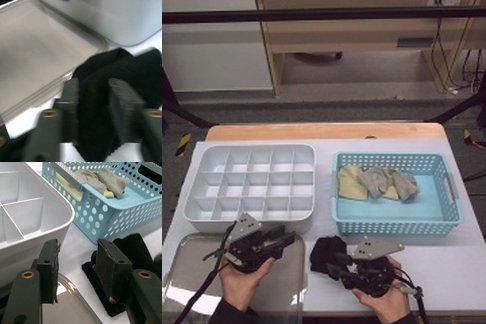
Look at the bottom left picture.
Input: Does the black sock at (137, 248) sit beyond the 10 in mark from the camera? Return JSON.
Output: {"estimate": false}
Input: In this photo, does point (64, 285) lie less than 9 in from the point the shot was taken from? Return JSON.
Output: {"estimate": true}
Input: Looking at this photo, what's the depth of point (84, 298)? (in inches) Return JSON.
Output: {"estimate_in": 7.2}
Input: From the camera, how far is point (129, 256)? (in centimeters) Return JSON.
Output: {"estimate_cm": 18.4}
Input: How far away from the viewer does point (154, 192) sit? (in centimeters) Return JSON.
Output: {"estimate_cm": 41.7}
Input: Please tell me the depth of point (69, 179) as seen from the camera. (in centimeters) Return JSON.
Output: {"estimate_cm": 21.9}
